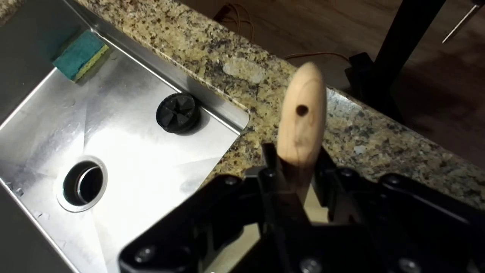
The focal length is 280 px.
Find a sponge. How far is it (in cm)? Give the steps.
Position in the image: (81, 55)
Opposite edges: (63, 73), (97, 37)
Span in the image = √((97 − 63)² + (73 − 37)²) = 50 px
Physical span ≈ 11.0 cm
Depth = focal length × physical span / span in the image = 280 × 11.0 / 50 = 61.6 cm
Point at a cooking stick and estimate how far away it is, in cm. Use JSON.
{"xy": [303, 114], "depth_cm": 13.5}
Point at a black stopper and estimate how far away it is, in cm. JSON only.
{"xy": [177, 113], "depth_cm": 53.5}
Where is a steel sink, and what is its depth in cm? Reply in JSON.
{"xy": [132, 159], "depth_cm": 55.7}
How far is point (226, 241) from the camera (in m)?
0.121
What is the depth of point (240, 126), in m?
0.497
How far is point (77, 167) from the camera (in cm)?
57.6
